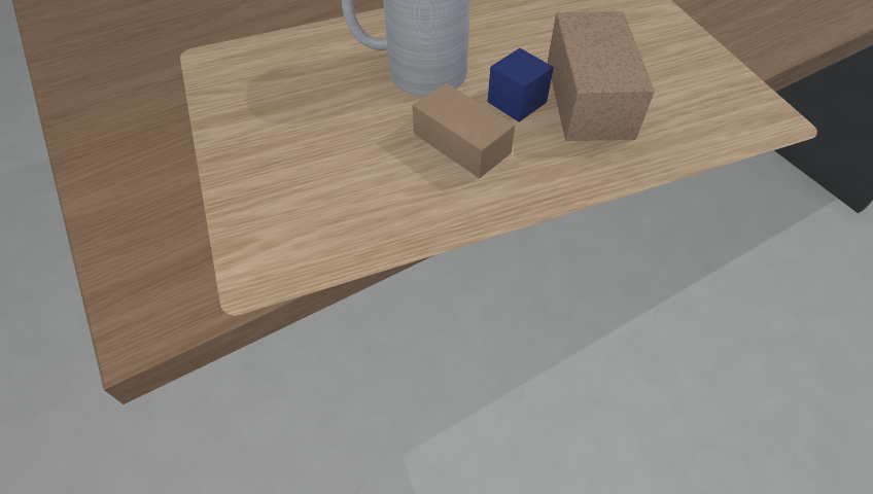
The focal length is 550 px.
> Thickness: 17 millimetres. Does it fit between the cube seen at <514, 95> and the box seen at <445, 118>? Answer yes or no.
Yes
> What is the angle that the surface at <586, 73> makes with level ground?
About 0°
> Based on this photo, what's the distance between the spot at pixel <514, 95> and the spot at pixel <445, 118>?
About 69 millimetres
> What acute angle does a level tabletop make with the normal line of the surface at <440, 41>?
About 0°
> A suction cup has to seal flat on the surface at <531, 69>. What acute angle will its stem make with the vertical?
About 0°
